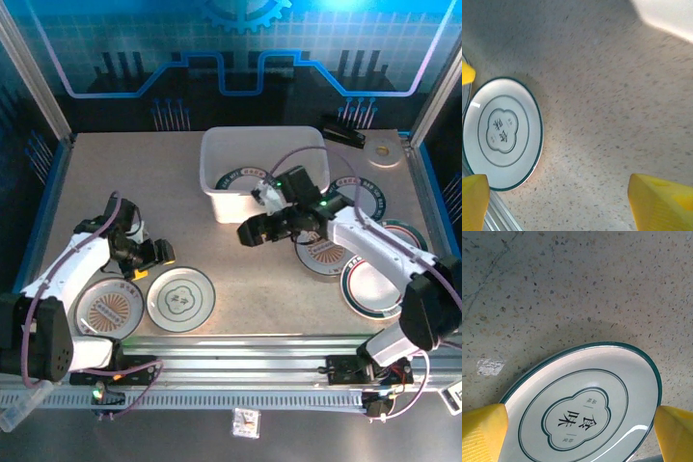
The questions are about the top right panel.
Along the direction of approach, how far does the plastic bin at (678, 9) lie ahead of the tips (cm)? Depth-wise, along the approach, the plastic bin at (678, 9) lies in front of the fingers by 10.4cm.
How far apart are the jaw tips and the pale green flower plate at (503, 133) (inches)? The Euclidean distance from the gripper fingertips to the pale green flower plate at (503, 133) is 9.9in.
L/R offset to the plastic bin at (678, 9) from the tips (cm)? The lateral shift required before the jaws line up with the plastic bin at (678, 9) is 9.3cm right.
